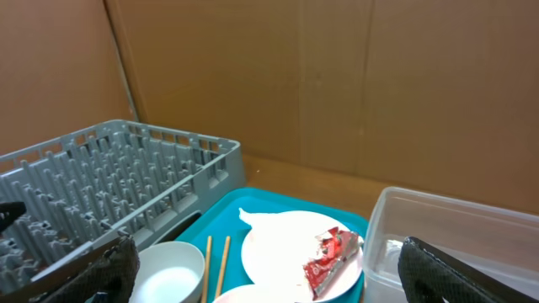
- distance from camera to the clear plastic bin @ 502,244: 15.0 inches
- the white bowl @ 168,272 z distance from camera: 16.5 inches
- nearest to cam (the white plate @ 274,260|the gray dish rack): the white plate
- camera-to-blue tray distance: 20.8 inches
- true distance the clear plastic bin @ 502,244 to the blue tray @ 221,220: 17.4 inches
